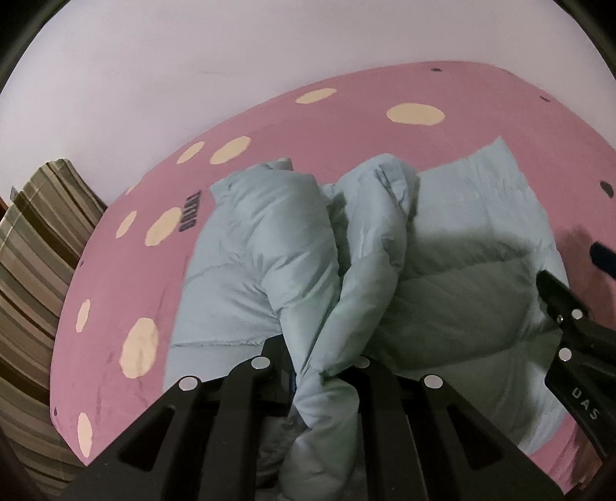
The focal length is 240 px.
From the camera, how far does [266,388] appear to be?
71 mm

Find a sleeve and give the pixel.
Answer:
(347, 308)

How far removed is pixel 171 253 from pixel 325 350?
1.144 ft

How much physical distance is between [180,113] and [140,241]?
519mm

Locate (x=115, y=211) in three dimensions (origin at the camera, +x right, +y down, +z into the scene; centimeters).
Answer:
(-76.1, -18.4, 67.6)

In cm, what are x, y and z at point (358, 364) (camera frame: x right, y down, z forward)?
(1.7, 3.9, 8.0)

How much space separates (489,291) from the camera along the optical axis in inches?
4.78

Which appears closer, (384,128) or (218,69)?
(384,128)

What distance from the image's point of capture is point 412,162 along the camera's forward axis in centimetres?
25.5

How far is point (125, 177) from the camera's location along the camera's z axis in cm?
75.6

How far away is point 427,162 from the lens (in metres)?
0.25

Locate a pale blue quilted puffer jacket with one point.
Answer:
(454, 270)

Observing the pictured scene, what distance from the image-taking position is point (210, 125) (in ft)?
2.23

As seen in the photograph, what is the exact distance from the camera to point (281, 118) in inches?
18.74

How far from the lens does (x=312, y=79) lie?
0.60 meters

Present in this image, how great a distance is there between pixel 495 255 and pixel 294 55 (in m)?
0.76

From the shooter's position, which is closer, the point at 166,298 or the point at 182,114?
the point at 166,298

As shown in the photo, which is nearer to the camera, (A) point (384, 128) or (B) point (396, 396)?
(B) point (396, 396)

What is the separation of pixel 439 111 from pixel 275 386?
1.461 ft
